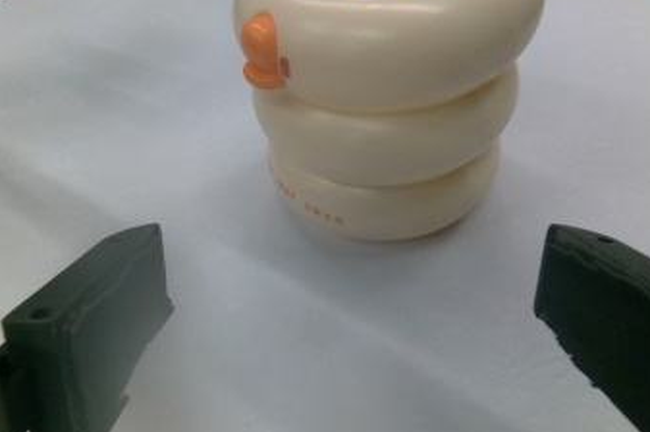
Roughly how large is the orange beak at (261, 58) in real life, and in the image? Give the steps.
Actual size ≈ 2.0 cm
Edges: (252, 20), (269, 89)
Size in the image = √((269 − 252)² + (89 − 20)²) = 71 px
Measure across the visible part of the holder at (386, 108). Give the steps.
Actual size ≈ 9.1 cm
Edges: (255, 111), (512, 111)
Size in the image = 512 − 255 = 257 px
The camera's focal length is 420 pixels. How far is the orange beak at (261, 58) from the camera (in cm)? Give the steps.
Depth = focal length × actual size / size in the image = 420 × 2.0 / 71 = 11.8 cm
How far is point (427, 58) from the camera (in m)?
0.113
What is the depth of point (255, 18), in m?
0.124
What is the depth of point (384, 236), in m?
0.165
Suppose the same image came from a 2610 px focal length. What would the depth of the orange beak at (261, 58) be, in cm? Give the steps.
Depth = focal length × actual size / size in the image = 2610 × 2.0 / 71 = 73.5 cm
